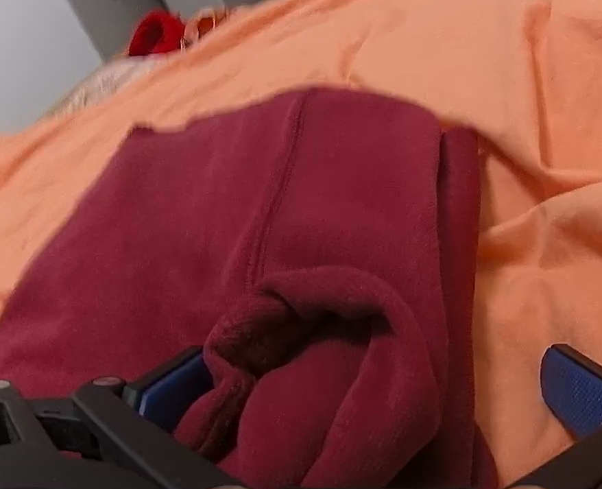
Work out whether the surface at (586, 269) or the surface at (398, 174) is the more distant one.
The surface at (398, 174)
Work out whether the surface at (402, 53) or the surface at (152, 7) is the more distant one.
The surface at (152, 7)
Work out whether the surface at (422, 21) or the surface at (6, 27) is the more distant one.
The surface at (6, 27)
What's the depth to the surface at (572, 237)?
145 mm
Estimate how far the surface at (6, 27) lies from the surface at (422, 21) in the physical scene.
1886 mm
